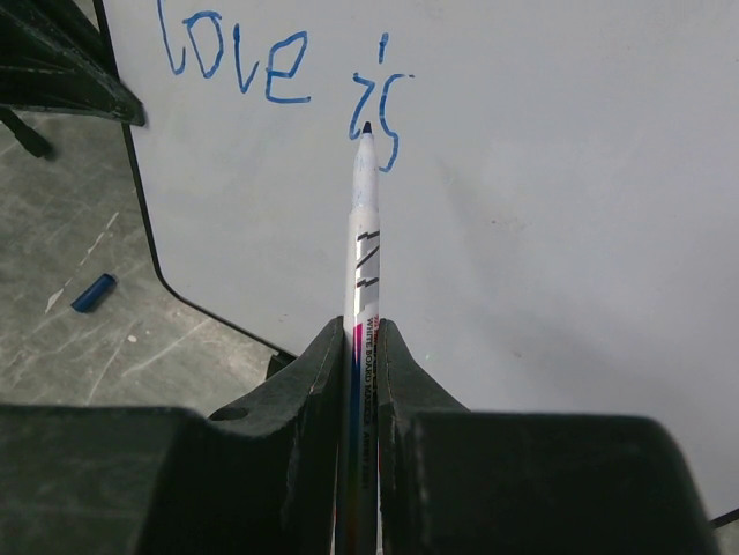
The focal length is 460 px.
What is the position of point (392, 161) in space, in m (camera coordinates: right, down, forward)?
(0.007, -0.057, 0.226)

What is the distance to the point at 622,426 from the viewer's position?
33mm

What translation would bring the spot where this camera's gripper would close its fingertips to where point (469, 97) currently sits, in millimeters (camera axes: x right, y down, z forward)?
(45, -95, 46)

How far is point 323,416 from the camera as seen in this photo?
0.09 metres

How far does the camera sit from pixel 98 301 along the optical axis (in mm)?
398

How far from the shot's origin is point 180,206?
0.993 ft

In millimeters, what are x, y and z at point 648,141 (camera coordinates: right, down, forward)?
(108, -53, 179)

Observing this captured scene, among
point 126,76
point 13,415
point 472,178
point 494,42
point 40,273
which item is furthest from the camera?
point 40,273

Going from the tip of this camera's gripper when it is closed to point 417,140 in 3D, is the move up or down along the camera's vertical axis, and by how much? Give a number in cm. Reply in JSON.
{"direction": "up", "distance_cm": 8.3}

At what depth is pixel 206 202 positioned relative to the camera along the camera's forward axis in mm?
291

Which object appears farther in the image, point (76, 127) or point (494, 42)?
point (76, 127)

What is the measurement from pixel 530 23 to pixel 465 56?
0.03 meters

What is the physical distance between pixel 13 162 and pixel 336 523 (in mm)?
499

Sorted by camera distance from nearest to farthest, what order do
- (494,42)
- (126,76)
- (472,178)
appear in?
(494,42) → (472,178) → (126,76)

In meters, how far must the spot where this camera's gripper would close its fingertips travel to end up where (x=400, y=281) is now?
0.12

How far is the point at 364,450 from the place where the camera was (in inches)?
4.26

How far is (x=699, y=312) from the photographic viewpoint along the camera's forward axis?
0.21 m

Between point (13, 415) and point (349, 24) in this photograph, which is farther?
point (349, 24)

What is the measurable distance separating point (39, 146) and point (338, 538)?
0.47m

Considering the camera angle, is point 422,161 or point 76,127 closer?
point 422,161

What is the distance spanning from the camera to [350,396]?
0.378 feet

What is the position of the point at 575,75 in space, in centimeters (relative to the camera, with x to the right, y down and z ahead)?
(7.7, -7.8, 17.5)

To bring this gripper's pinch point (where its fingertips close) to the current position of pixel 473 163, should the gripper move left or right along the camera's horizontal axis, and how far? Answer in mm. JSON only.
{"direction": "right", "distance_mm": 50}

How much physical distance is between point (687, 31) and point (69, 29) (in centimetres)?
28.9

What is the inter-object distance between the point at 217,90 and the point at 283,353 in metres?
0.20

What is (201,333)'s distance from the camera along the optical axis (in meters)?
0.38

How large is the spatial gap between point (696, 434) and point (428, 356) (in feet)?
0.51
